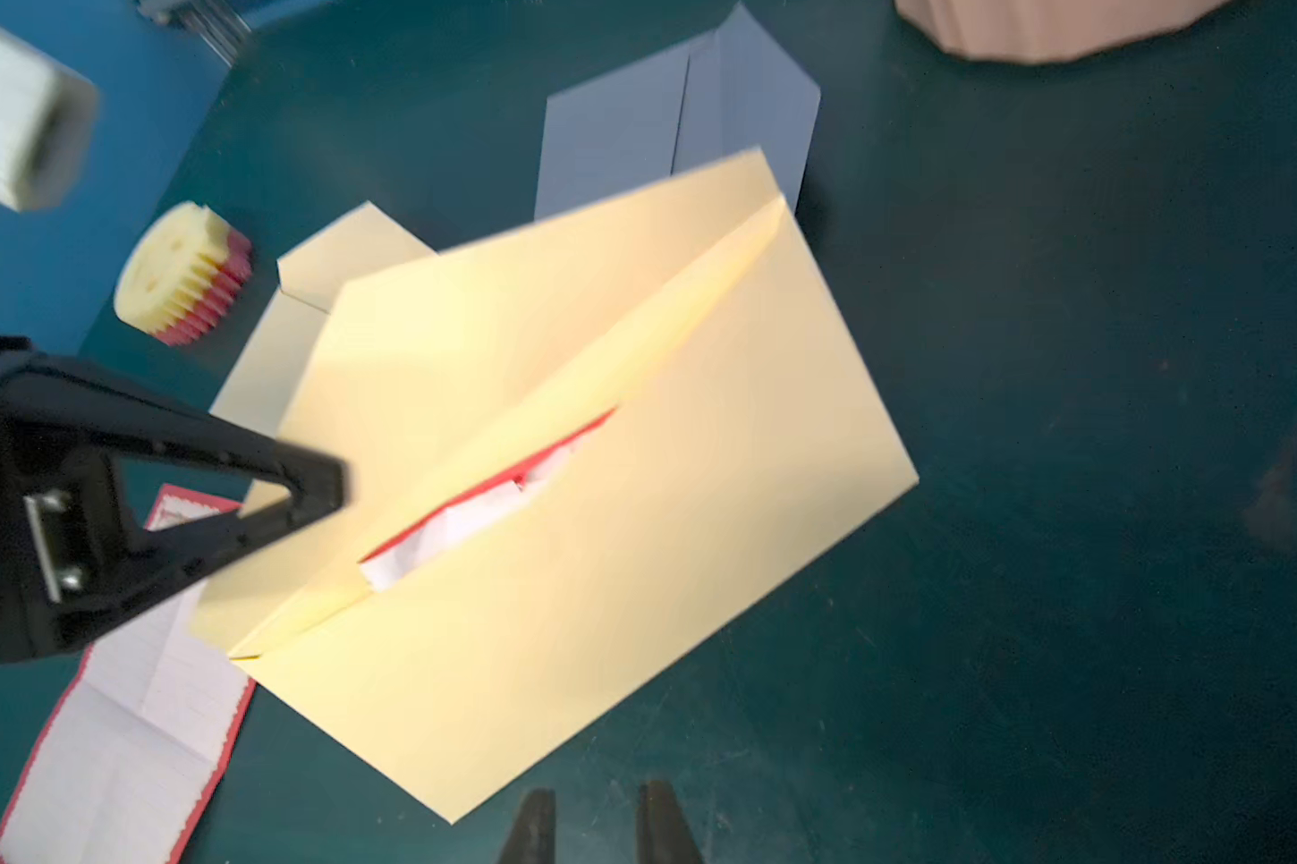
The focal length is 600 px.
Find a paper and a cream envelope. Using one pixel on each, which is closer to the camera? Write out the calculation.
Paper: pixel (722, 95), depth ≈ 31.0 cm
Cream envelope: pixel (650, 310), depth ≈ 17.4 cm
Compare the depths: 17.4 < 31.0
Answer: cream envelope
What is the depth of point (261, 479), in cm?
16.8
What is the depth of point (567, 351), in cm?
18.0
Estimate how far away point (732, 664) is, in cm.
21.9
